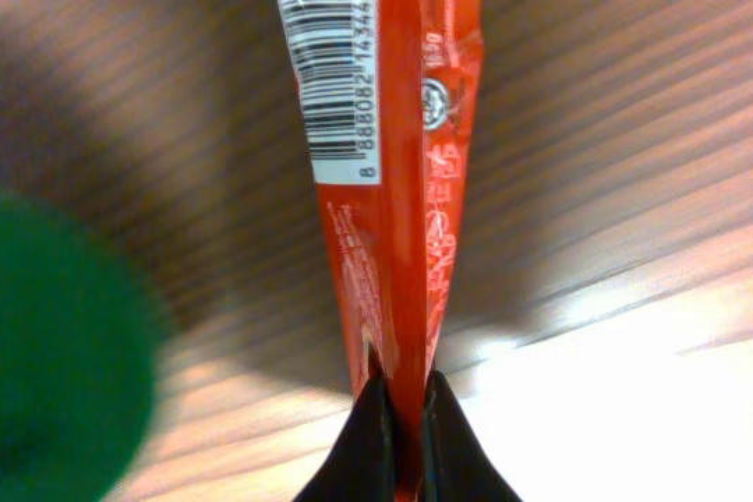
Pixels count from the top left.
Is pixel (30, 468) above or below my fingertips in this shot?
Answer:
below
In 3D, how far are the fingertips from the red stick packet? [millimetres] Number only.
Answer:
70
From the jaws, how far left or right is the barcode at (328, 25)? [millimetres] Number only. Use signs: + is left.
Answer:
11
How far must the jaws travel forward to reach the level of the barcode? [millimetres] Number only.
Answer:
6
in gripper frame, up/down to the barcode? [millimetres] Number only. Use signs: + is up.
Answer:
74
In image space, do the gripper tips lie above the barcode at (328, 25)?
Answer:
no
